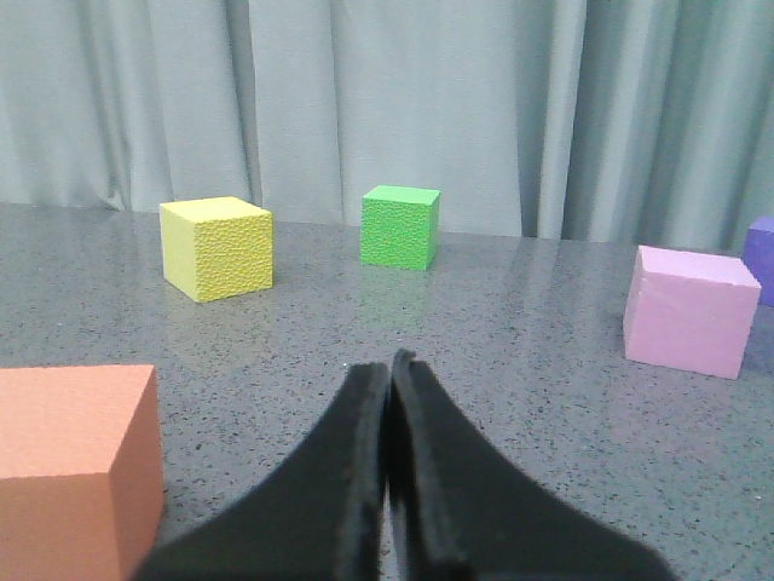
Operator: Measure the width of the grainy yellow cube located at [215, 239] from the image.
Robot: ~82 millimetres
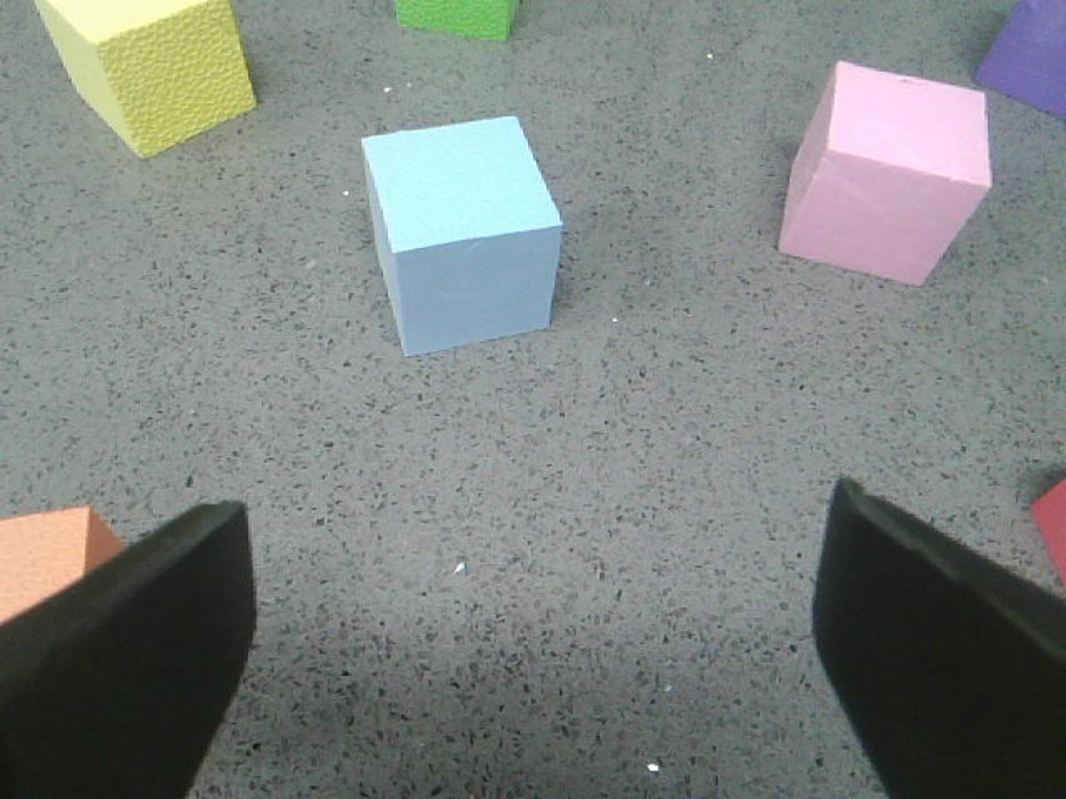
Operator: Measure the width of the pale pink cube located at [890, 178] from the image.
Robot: ~79 millimetres
